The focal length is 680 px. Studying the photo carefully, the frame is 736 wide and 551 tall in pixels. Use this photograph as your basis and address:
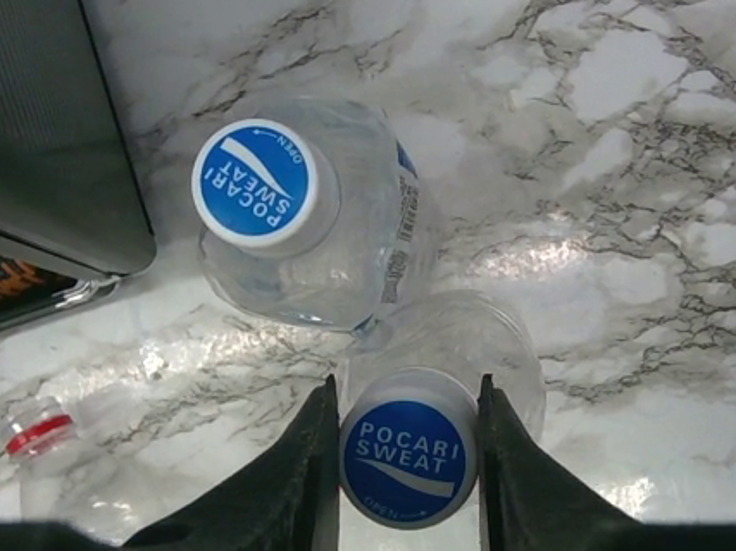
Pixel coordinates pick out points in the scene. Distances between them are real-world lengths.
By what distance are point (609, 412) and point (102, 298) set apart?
0.893 ft

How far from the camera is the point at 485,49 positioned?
0.34 m

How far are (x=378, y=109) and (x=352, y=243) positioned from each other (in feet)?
0.59

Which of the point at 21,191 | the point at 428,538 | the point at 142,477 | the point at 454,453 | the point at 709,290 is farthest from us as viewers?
the point at 142,477

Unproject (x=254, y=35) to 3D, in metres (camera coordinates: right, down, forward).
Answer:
(-0.058, -0.124, 0.367)

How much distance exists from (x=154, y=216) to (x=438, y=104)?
161 millimetres

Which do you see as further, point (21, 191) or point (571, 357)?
point (571, 357)

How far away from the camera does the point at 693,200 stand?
32.1 cm

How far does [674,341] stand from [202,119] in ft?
0.88

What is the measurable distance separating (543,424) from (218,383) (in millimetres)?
171

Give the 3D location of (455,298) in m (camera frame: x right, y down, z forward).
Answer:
(0.045, 0.012, 0.342)

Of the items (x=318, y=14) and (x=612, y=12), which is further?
(x=318, y=14)

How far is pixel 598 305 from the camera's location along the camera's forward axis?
32.8 centimetres

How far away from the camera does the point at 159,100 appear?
37.6 centimetres

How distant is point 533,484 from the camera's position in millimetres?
88

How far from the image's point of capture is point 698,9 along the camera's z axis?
0.32m

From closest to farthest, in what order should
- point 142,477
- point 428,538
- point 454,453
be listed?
point 454,453 < point 428,538 < point 142,477

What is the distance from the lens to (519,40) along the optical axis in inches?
13.41

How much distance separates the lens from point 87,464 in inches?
14.81

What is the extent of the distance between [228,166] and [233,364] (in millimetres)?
220

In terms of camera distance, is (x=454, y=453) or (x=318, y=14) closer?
(x=454, y=453)

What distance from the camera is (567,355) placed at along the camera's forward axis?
1.082 feet

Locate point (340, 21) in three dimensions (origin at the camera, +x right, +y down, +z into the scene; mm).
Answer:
(-13, -130, 359)
